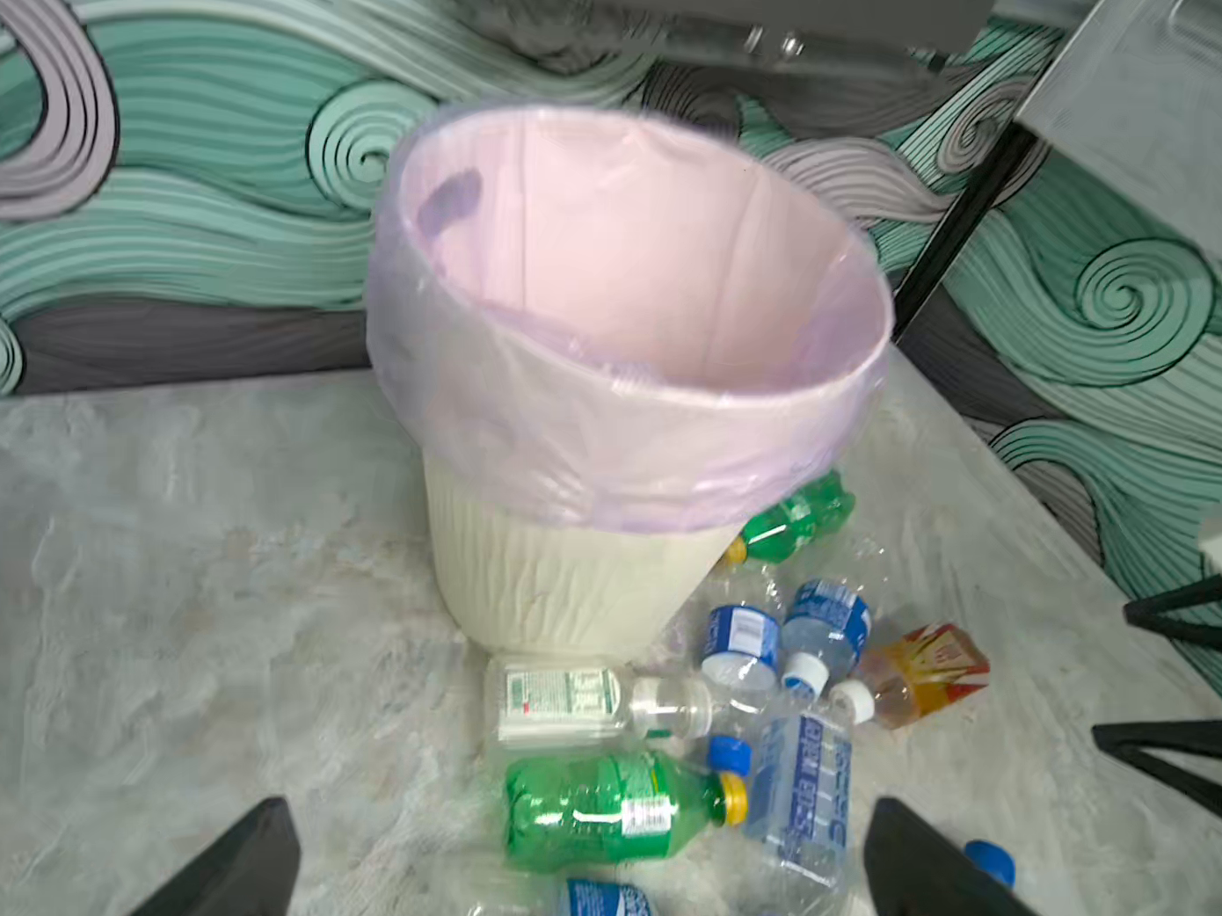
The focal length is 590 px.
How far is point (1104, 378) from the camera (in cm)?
70.2
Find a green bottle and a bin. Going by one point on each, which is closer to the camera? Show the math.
Green bottle: at (614, 806), depth ≈ 36.2 cm
Bin: at (631, 311), depth ≈ 48.5 cm
Compare the depths: 36.2 < 48.5
Closer to the camera: green bottle
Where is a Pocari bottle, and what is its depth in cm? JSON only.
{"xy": [825, 634], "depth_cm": 47.5}
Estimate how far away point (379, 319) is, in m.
0.293
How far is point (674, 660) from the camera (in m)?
0.497
